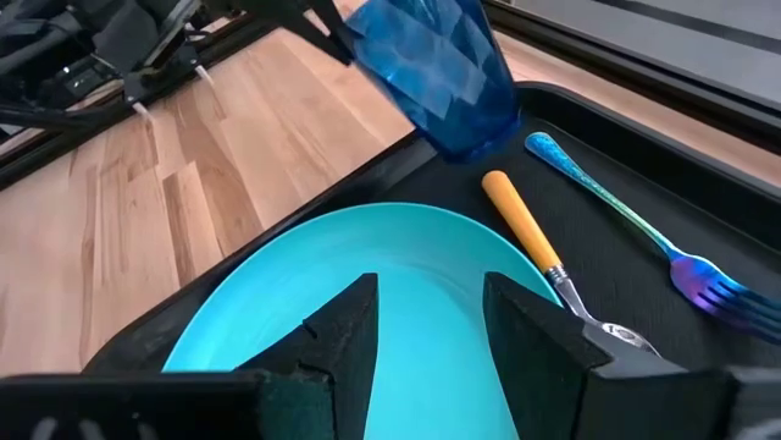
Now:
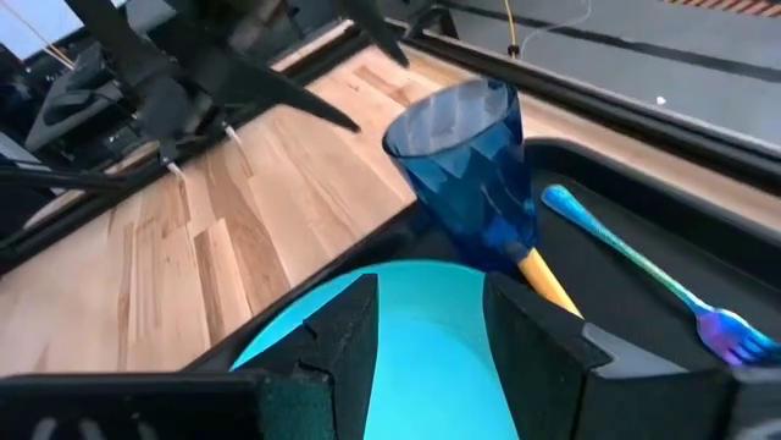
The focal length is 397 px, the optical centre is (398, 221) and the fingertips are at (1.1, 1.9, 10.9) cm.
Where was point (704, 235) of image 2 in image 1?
[685, 182]
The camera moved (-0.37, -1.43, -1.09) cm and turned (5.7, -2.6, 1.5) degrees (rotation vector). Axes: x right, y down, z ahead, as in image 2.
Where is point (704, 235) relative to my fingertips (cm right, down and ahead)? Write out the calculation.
Same point in image 1: (685, 182)
Lens distortion: small
Corrected for the turn = (685, 182) rotated by (-5.7, 2.6, -1.5) degrees = (711, 213)
Shift in y = 213 - 235 = -22 px
Pixels from centre = 213 - 221 = -8 px
Depth = (focal length · move down - pixels from centre · move ahead) / shift = (397 · (-1.43) - (-8) · (-1.09)) / (-22) = (-567.71 - 8.72) / (-22) = -576.43 / (-22) = 26.2 cm
Right of the camera ≈ 20.5 cm
Down from the camera ≈ 0.9 cm
Offset = (right, down, depth) - fingertips = (20.5, 0.9, 26.2) - (1.1, 1.9, 10.9) = (19.4, -1.0, 15.3) cm
Between the fingers? no
